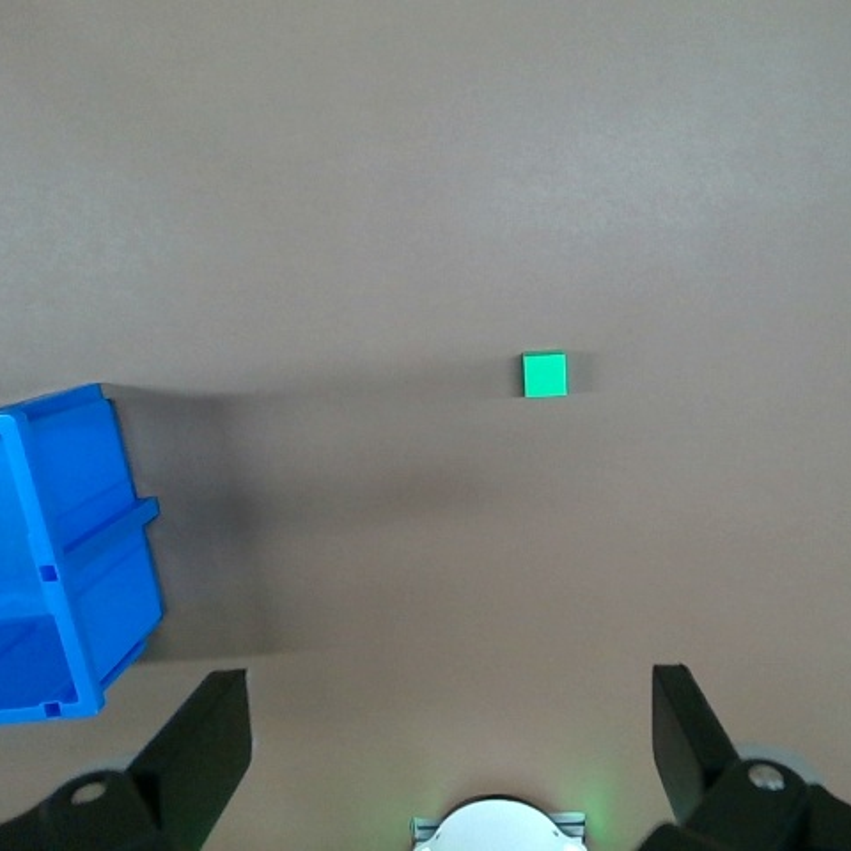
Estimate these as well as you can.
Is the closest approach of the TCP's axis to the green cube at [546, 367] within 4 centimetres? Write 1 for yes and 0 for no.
0
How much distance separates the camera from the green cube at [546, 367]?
~58.7 centimetres.
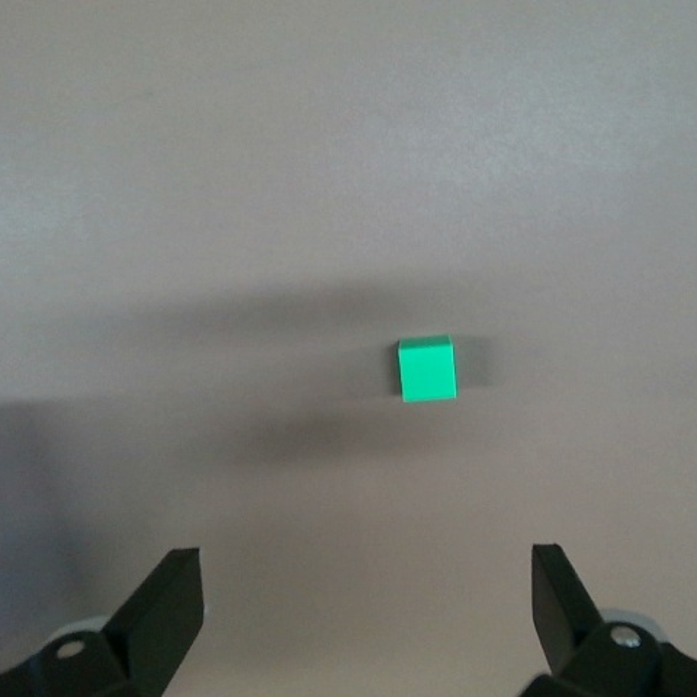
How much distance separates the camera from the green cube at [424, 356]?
~37.2 centimetres.
